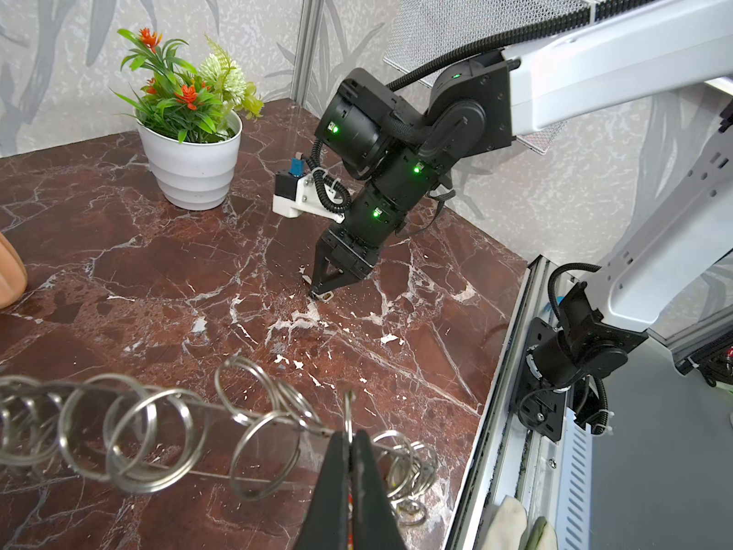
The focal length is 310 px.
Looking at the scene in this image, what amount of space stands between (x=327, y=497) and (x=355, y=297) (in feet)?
1.29

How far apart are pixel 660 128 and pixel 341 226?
584mm

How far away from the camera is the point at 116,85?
489 mm

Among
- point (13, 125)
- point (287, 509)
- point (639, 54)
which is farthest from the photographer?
point (13, 125)

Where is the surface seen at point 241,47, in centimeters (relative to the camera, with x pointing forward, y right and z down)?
(63.9, -26.7, -45.1)

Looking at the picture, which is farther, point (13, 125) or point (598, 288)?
point (13, 125)

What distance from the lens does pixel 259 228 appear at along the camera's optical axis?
48.2 centimetres

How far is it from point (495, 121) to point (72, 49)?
0.59 m

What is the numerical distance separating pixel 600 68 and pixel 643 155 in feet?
1.54

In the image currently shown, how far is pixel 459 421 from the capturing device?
0.40 meters

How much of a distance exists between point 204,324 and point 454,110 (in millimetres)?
332

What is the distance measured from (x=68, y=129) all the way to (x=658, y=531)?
974 mm

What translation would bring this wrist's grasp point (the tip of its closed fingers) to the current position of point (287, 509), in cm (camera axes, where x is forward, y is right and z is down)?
(18.4, -6.7, 15.0)

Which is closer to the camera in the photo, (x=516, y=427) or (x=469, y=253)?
(x=516, y=427)

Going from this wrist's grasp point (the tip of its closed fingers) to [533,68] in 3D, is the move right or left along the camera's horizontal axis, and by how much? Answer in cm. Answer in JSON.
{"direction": "right", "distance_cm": 12.8}

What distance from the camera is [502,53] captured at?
0.25 metres

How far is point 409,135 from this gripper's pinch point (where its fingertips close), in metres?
0.25

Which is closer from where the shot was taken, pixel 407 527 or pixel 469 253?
pixel 407 527

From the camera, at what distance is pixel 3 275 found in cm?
27.2

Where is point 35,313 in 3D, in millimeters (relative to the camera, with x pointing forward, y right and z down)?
(299, -342, 37)

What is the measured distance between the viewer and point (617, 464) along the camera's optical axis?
439 mm

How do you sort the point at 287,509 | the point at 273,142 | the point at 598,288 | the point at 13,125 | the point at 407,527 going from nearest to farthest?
the point at 287,509, the point at 407,527, the point at 598,288, the point at 13,125, the point at 273,142

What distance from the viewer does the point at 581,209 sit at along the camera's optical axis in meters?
0.65

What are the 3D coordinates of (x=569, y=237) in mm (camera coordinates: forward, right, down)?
(684, 432, -75)

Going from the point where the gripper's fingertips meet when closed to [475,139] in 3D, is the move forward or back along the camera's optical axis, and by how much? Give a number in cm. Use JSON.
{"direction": "forward", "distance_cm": 15.8}

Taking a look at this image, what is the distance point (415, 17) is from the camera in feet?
2.01

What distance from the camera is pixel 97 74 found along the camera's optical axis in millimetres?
461
